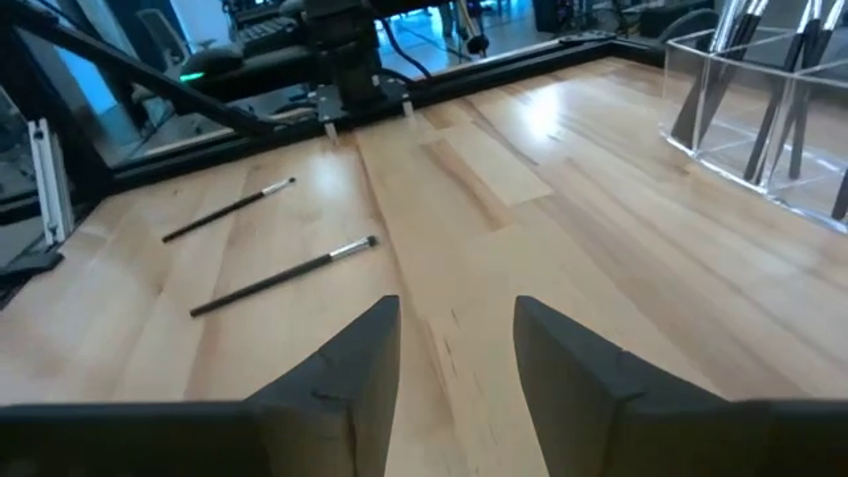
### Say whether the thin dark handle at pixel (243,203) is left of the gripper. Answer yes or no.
yes

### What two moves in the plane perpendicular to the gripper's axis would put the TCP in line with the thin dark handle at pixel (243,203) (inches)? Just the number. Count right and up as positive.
-7.6, -2.5

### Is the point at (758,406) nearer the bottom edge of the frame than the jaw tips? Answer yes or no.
yes

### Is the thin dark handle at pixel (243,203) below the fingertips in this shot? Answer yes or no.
no

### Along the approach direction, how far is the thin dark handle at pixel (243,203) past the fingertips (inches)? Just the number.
13.0

